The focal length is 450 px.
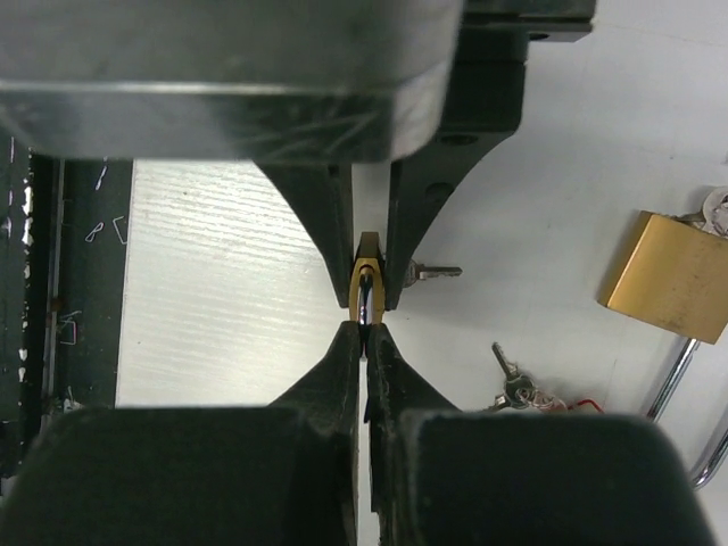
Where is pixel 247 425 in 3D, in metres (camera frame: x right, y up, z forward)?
(-0.009, -0.011, 0.034)

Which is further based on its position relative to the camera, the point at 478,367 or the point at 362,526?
the point at 478,367

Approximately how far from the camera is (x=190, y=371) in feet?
0.71

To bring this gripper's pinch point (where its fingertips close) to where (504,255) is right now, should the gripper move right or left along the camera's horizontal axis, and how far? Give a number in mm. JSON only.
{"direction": "right", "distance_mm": 64}

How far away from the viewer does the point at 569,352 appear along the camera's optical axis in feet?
0.70

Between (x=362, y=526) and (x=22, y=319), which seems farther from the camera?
(x=22, y=319)

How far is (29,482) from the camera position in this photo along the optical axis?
0.104 ft

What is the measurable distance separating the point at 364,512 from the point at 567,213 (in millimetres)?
158

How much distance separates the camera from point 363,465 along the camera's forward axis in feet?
0.33

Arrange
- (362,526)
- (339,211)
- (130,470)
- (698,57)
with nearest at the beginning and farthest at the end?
(130,470), (362,526), (339,211), (698,57)

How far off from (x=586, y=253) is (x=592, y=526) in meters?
0.20

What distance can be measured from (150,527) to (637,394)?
241mm

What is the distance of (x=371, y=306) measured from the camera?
155 millimetres

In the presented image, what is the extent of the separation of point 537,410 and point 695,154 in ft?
0.45

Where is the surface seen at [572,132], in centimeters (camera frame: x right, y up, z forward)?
(9.1, 6.5, 19.6)

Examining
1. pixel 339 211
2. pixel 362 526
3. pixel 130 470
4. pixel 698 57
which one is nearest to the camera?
pixel 130 470

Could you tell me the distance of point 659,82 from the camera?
7.58 inches

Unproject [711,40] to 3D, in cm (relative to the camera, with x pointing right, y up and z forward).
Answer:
(14.8, 10.2, 19.0)

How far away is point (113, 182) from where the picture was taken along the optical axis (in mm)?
218

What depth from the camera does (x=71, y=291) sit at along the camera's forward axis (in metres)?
0.23

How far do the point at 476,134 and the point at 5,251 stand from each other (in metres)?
0.23

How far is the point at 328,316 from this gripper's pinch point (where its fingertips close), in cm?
6.4

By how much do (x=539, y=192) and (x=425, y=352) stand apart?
0.09 m

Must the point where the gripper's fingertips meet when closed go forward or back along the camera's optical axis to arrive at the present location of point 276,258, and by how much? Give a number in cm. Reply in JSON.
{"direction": "forward", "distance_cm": 5.8}

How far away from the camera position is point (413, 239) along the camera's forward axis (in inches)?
5.57

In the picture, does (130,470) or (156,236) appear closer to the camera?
(130,470)

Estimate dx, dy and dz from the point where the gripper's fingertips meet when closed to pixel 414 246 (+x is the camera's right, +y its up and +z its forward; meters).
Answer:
(0.016, 0.029, -0.004)
